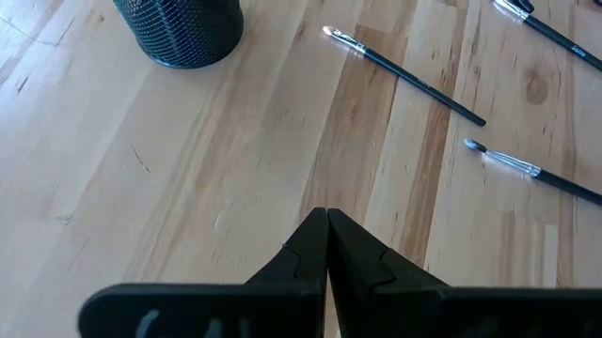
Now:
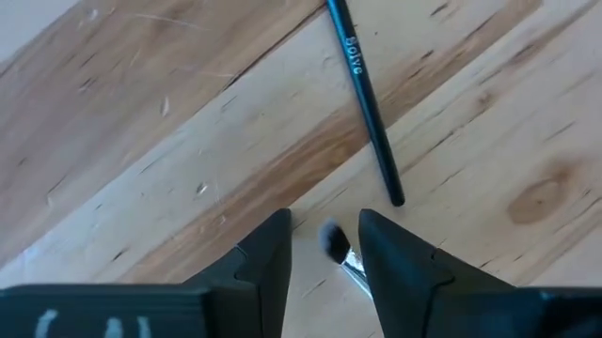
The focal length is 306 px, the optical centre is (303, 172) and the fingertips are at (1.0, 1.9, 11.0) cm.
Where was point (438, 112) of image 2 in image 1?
[464, 85]
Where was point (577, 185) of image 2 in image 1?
[545, 74]
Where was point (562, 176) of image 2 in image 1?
[534, 75]
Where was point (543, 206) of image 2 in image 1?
[540, 90]
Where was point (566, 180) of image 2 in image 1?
[538, 75]
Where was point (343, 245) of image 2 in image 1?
[481, 146]
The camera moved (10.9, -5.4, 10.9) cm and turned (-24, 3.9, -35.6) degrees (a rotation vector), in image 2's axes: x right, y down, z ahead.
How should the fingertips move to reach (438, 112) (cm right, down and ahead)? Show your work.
Match in image 1: (464, 85)
Lens distortion: small
With the camera's turn undone = (464, 85) rotated by (24, -3.9, 35.6) degrees = (523, 65)
Parallax in x = 523 - 438 = 85 px
Pixels from centre = 523 - 303 = 220 px
Depth = (focal length × move right - pixels from centre × move ahead) / parallax = (306 × 10.9 - 220 × 10.9) / 85 = (3335.4 - 2398) / 85 = 937.4 / 85 = 11.0 cm
Right of the camera = (x - centre x) × depth / focal length = (438 - 303) × 11.0 / 306 = 4.9 cm
Down from the camera = (y - centre y) × depth / focal length = (112 - 172) × 11.0 / 306 = -2.2 cm
From the fingertips = (right, down, depth) - fingertips = (4.9, -2.2, 11.0) - (1.0, 1.9, 11.0) = (3.9, -4.1, 0.0) cm
Between the fingers? no
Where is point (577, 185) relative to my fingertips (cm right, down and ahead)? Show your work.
Match in image 1: (545, 74)
Lens distortion: small
With the camera's turn undone = (545, 74) rotated by (24, -3.9, 35.6) degrees = (591, 107)
Parallax in y = 107 - 185 = -78 px
Pixels from centre = 107 - 172 = -65 px
Depth = (focal length × move down - pixels from centre × move ahead) / parallax = (306 × (-5.4) - (-65) × 10.9) / (-78) = (-1652.4 - (-708.5)) / (-78) = -943.9 / (-78) = 12.1 cm
Right of the camera ≈ 11.0 cm
Down from the camera ≈ 0.5 cm
From the fingertips = (right, down, depth) - fingertips = (11.0, 0.5, 12.1) - (1.0, 1.9, 11.0) = (10.0, -1.4, 1.1) cm
Between the fingers? no
